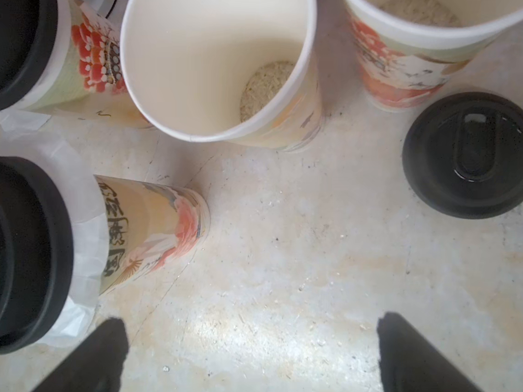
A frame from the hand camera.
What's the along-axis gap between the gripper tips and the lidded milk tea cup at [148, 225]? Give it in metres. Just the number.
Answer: 0.108
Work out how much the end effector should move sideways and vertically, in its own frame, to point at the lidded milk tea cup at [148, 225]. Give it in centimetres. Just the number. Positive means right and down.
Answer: -6.9, 3.9
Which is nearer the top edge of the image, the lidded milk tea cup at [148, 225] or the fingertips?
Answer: the lidded milk tea cup at [148, 225]
